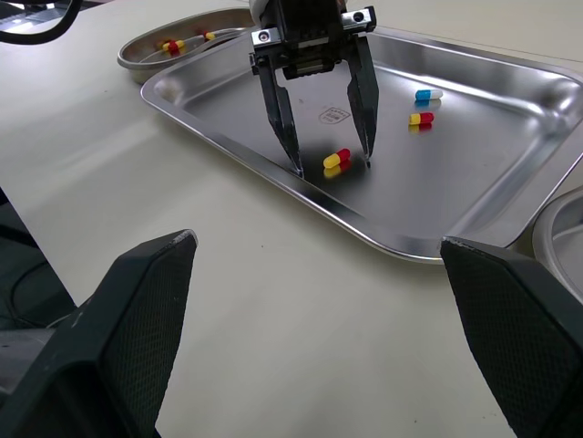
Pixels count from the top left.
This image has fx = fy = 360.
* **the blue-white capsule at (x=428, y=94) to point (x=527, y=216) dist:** 15.1 centimeters
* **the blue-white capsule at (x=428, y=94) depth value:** 27.3 centimeters
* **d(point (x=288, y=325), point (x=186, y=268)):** 7.9 centimeters
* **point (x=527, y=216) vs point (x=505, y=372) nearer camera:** Point (x=505, y=372)
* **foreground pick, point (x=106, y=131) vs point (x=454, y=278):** Point (x=454, y=278)
